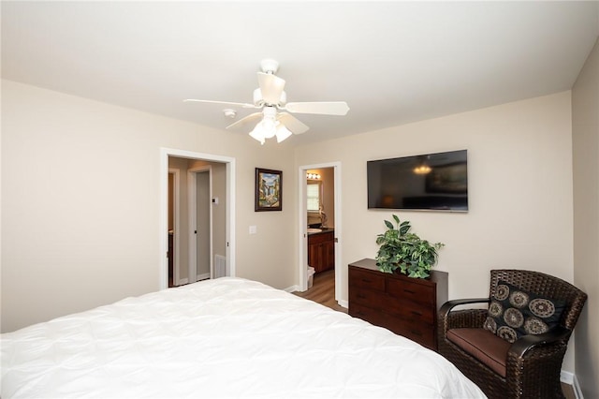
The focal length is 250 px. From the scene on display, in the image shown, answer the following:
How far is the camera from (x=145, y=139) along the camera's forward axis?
2.64 meters

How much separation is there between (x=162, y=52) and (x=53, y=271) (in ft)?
6.59

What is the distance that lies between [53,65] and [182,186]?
301cm

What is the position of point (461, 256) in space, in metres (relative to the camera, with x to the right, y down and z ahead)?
(1.73, 0.60, 2.69)

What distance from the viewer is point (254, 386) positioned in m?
1.01

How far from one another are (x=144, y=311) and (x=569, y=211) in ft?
11.1

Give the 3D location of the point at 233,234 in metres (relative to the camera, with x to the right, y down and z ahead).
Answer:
(-0.89, 0.47, 3.42)

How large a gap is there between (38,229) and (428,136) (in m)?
3.82

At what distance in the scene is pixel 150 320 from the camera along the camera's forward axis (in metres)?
1.54

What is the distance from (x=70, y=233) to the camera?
2199 mm

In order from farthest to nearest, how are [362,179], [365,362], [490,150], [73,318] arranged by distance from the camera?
[362,179], [490,150], [73,318], [365,362]

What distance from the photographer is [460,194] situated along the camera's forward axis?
2602 millimetres

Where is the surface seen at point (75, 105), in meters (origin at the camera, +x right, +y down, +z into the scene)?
(-1.97, -0.83, 2.22)

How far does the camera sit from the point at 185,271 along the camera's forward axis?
15.0 ft

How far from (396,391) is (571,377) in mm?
2290

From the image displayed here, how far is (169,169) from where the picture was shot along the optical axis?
4.48 meters

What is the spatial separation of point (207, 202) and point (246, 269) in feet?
6.09

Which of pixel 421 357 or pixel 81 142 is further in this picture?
pixel 81 142

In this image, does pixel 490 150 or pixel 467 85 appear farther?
pixel 490 150

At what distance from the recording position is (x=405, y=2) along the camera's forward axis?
118cm

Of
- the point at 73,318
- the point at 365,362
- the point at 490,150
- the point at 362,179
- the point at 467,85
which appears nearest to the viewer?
the point at 365,362

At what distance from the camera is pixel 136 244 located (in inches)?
101

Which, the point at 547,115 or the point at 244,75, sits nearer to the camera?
the point at 244,75
